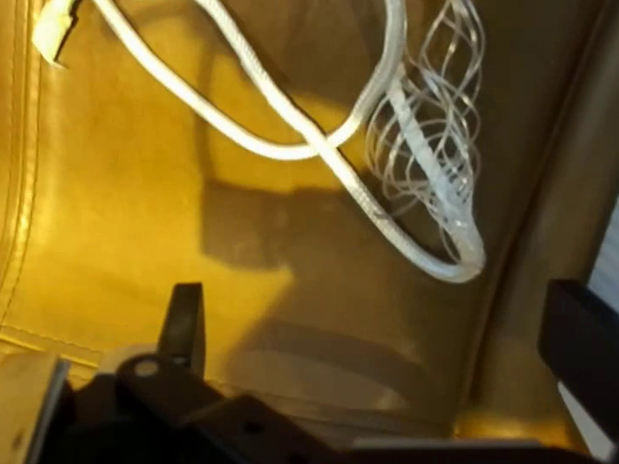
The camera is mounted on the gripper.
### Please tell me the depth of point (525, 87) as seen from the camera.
23.4 centimeters

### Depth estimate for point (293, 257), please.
25.6 centimeters

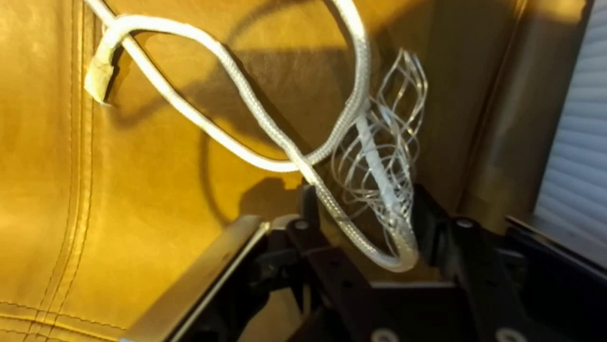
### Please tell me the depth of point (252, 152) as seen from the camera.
17.7 centimeters

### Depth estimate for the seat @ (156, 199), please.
18.5 centimeters

